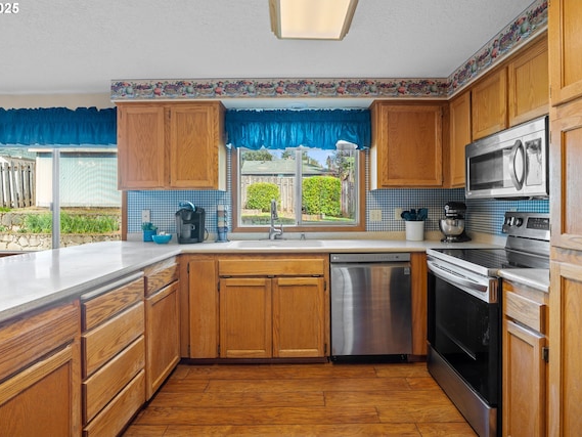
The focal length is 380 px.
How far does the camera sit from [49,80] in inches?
119

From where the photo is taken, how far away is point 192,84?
3.00 meters

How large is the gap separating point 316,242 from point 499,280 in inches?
62.8

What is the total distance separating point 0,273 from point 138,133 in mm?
1653

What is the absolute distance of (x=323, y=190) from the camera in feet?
11.3

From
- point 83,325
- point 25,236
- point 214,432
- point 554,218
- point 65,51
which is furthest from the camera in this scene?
point 25,236

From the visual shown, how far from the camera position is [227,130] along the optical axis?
3240 mm

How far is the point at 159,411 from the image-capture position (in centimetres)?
216

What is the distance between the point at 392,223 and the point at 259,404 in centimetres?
189

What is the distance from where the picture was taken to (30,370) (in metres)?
1.20

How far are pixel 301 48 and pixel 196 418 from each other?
2.29m

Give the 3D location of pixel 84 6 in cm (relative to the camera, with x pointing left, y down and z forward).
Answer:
(106, -108, 196)

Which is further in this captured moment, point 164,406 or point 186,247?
point 186,247

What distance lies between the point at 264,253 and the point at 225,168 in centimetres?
100

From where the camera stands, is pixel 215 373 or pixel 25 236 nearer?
pixel 215 373

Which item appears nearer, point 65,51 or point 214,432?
point 214,432

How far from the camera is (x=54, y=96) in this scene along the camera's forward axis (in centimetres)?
333

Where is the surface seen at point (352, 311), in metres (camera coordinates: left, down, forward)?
(-0.44, 0.67, 2.71)

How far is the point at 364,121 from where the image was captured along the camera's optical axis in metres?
3.22

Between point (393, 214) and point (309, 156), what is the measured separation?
3.02 ft

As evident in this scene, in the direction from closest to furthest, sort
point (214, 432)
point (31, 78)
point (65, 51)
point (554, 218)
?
point (554, 218) < point (214, 432) < point (65, 51) < point (31, 78)

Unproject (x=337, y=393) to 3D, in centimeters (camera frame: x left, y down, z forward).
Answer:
(-29, 109, 235)

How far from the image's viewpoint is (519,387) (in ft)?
5.14
